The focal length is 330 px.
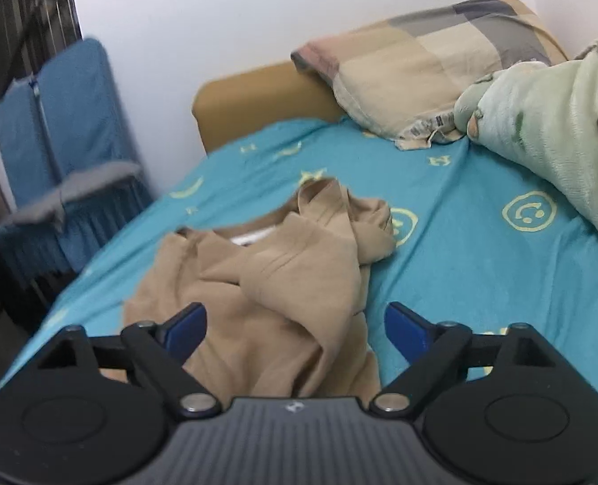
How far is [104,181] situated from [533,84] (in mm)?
1006

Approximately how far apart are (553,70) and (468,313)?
1.065 ft

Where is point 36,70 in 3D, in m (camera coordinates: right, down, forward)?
(-1.196, -0.763, 0.994)

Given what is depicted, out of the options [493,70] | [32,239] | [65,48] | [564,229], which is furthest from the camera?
[65,48]

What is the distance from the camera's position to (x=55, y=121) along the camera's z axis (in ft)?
3.125

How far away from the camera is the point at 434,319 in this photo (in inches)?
8.66

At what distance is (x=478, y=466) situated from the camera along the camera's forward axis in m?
0.038

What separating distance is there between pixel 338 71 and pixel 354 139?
163 millimetres

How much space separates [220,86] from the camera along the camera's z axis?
84.5cm

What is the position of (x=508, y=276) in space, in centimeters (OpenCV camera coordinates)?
(17.6, 3.1, 23.9)

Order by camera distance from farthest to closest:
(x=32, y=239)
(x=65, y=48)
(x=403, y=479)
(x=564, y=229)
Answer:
(x=65, y=48), (x=32, y=239), (x=564, y=229), (x=403, y=479)

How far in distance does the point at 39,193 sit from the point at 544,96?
1.571 meters

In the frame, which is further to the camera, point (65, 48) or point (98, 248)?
point (65, 48)

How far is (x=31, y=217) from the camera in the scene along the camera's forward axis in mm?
700

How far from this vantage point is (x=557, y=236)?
0.263 m

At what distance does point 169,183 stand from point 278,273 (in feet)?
3.497

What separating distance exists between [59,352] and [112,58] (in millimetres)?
1204

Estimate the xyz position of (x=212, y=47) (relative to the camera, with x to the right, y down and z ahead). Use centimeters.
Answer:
(-26.0, -58.2, 84.6)

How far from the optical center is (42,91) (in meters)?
0.899

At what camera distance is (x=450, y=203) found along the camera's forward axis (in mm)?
357

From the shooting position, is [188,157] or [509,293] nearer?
[509,293]

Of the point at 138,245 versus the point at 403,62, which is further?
the point at 403,62

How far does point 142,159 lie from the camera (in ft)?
3.557
